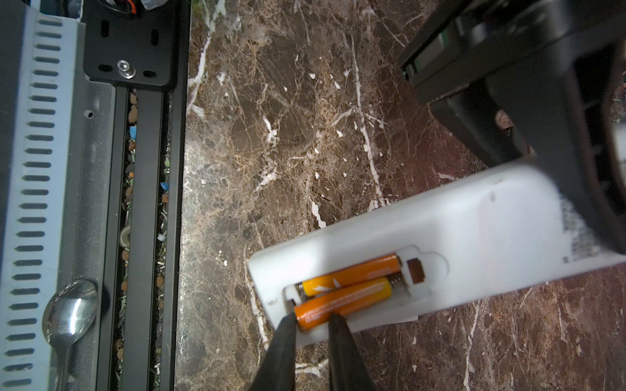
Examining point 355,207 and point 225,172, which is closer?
point 225,172

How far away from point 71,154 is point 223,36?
17.8 cm

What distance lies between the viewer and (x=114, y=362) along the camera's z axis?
7.65 inches

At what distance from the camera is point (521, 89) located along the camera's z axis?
61 millimetres

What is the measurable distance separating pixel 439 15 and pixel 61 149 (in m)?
0.29

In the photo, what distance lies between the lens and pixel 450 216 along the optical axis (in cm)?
8.4

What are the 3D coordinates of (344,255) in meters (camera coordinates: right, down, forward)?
(0.014, 0.020, 0.090)

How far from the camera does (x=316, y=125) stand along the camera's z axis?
0.25 m

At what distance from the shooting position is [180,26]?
224mm

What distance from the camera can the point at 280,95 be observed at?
244 mm

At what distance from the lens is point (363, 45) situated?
0.898 feet

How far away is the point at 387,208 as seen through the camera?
93 mm

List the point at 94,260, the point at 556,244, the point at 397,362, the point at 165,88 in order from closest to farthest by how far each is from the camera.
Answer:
the point at 556,244 → the point at 94,260 → the point at 165,88 → the point at 397,362

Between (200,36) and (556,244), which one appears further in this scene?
(200,36)

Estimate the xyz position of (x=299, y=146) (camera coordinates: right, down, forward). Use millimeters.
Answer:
(-12, -59, 245)

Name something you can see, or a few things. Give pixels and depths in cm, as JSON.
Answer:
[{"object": "white remote control", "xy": [474, 230], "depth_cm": 8.4}, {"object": "metal spoon", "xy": [69, 314], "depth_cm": 18.1}]

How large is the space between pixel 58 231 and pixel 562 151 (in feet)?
1.04

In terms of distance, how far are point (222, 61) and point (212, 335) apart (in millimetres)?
260
